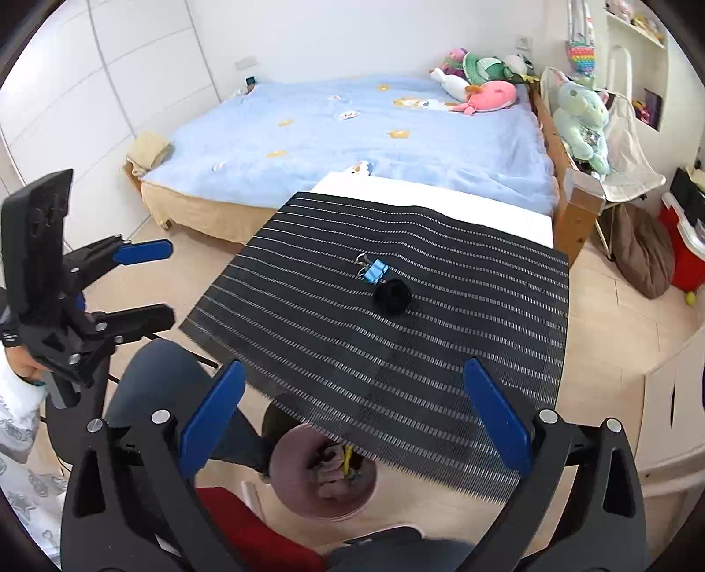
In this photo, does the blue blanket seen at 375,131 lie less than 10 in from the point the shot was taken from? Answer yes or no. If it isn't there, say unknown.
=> No
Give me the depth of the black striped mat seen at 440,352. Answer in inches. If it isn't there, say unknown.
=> I'd say 9.3 in.
